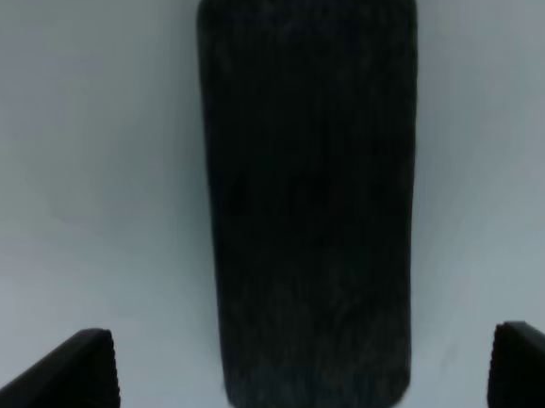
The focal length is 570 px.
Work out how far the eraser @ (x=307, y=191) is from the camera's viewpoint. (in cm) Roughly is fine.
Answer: 14 centimeters.
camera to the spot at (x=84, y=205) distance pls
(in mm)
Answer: 156 millimeters.
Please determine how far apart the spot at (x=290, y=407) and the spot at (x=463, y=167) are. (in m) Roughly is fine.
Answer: 0.08 meters.
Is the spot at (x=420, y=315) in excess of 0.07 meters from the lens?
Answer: Yes.
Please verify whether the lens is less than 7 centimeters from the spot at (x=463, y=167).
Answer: No.
